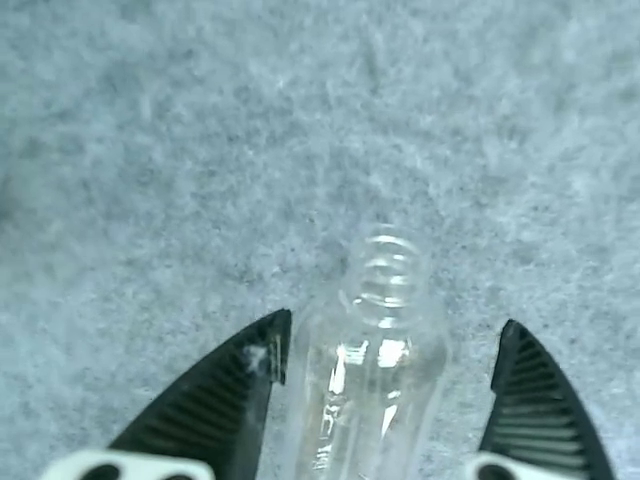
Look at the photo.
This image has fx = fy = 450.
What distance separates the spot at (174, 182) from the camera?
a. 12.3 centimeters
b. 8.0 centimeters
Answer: a
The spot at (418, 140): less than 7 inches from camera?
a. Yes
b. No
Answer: a
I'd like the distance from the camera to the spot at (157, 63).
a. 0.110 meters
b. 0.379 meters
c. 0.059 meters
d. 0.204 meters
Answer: a
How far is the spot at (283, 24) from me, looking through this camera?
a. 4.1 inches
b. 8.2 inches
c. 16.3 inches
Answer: a
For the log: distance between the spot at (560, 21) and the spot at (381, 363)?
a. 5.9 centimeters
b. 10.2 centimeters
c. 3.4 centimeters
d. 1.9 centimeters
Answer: b
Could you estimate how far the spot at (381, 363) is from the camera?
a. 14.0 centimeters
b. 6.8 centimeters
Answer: a
